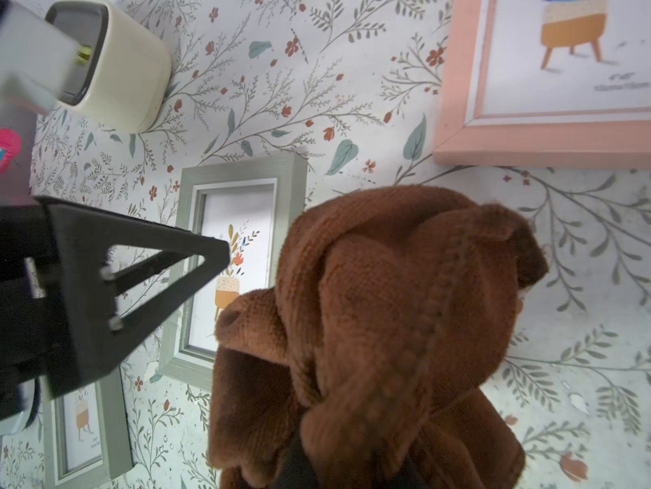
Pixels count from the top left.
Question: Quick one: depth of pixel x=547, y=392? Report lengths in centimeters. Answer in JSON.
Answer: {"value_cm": 14.6}

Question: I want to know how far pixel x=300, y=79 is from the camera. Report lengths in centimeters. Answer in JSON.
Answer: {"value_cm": 25.8}

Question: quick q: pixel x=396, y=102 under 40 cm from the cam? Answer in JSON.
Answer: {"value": true}

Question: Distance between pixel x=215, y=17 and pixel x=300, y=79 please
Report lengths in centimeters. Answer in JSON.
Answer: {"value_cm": 16.8}

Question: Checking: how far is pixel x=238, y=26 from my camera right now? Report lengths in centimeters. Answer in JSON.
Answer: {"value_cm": 31.1}

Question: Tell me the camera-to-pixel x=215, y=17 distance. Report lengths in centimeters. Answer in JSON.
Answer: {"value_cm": 33.2}

